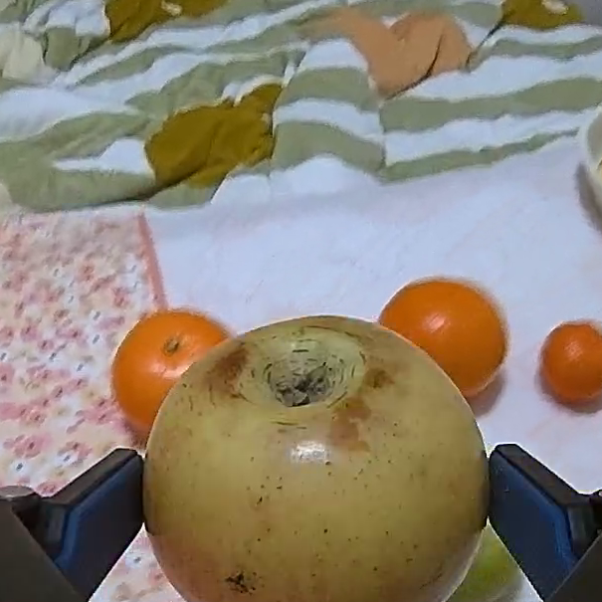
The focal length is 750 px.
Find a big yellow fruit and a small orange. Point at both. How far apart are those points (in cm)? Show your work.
Big yellow fruit: pixel (313, 458), depth: about 11.9 cm
Small orange: pixel (446, 318), depth: about 31.1 cm
Gap across the image: about 5.8 cm
Depth gap = 31.1 - 11.9 = 19.2 cm
Straight-line distance = sqrt(gap across the image^2 + depth gap^2) = sqrt(5.8^2 + 19.2^2) = 20.1 cm
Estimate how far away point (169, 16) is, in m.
1.163
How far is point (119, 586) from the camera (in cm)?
26.2
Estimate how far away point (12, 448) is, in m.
0.308
